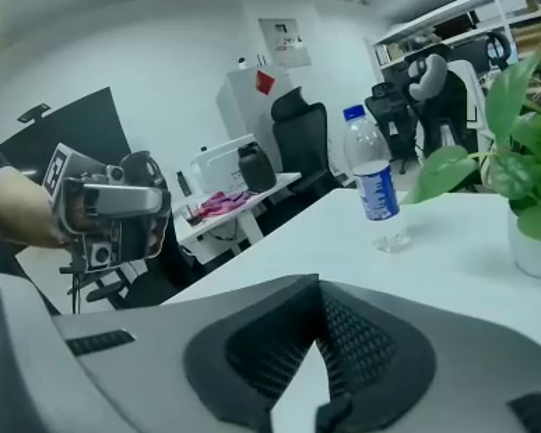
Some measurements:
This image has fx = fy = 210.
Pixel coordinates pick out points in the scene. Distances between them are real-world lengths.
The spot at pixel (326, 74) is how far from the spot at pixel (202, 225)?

roughly 2.32 metres

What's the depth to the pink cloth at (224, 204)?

roughly 0.92 metres

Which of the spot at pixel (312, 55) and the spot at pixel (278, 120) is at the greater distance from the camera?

the spot at pixel (312, 55)

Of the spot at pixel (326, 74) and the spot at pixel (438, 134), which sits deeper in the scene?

the spot at pixel (326, 74)

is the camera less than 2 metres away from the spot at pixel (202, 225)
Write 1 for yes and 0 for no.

1

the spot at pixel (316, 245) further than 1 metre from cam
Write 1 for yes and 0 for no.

0

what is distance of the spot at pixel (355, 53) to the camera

roughly 2.37 metres

